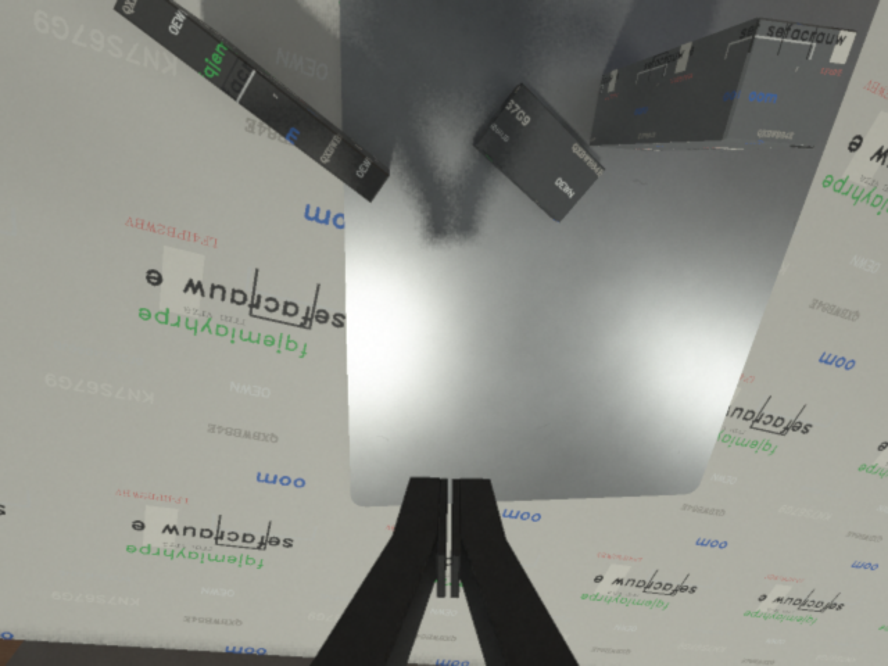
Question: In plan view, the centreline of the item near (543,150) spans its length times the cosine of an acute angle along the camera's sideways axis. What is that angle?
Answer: approx. 39 degrees

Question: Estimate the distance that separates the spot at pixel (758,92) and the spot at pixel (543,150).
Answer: approx. 10 centimeters

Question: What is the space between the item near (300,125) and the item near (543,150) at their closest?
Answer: approx. 4 centimeters

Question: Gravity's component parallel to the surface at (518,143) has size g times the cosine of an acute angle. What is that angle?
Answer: approx. 90 degrees

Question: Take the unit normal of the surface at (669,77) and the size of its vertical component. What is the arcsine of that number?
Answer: approx. 0 degrees

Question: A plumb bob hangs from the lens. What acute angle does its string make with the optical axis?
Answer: approx. 24 degrees

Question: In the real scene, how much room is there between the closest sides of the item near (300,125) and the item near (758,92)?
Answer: approx. 11 centimeters

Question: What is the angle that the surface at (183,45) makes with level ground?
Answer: approx. 0 degrees

